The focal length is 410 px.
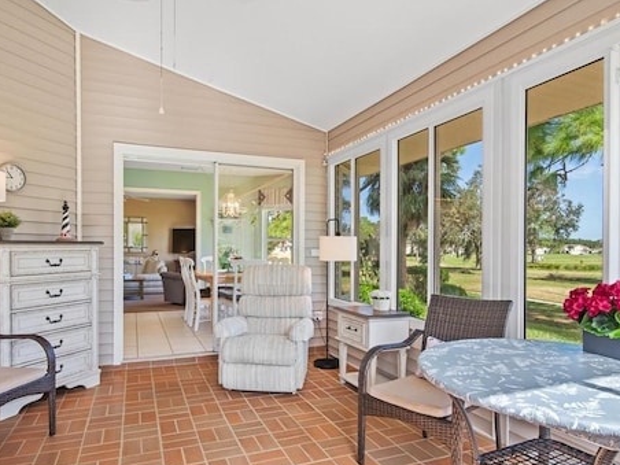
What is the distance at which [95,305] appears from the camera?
351 cm

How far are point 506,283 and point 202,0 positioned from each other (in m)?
3.12

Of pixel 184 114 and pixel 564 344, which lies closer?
pixel 564 344

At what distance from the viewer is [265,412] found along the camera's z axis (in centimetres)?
313

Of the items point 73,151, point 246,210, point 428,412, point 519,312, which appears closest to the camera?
point 428,412

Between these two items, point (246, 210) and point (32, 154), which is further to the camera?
point (246, 210)

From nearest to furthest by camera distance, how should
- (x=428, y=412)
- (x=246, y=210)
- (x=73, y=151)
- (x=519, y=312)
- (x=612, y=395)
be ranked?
(x=612, y=395) → (x=428, y=412) → (x=519, y=312) → (x=73, y=151) → (x=246, y=210)

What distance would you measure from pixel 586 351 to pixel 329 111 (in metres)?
3.56

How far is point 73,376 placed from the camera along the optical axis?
3286 mm

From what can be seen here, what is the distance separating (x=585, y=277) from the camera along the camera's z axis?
2517mm

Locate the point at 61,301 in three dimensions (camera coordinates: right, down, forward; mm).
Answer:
(-2092, 576, 3185)

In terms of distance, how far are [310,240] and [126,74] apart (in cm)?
288

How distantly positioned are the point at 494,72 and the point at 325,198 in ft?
8.71

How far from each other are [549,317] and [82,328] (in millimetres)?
3598

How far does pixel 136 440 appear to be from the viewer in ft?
8.45

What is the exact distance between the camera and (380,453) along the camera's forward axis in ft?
8.48

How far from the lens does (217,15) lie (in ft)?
11.1

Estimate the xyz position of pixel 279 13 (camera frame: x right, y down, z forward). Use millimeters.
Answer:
(-256, -1714, 3221)

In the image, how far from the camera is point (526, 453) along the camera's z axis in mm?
1843

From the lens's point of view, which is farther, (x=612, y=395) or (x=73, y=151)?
(x=73, y=151)

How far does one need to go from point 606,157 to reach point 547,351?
1.12m

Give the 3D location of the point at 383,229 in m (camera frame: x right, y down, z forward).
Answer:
(0.73, -0.02, 4.23)

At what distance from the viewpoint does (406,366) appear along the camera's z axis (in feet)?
11.9
